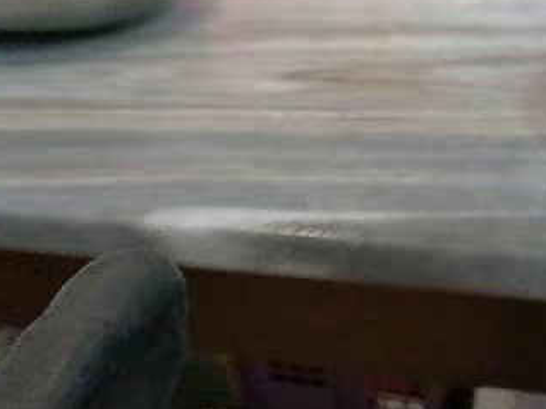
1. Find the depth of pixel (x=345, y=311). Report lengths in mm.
219 mm
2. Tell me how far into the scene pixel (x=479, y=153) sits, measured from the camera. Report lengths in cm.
23.7 cm
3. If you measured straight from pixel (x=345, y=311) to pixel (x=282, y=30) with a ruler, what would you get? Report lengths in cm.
19.5 cm
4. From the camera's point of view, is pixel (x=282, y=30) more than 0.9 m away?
No
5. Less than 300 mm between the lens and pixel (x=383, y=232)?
Yes
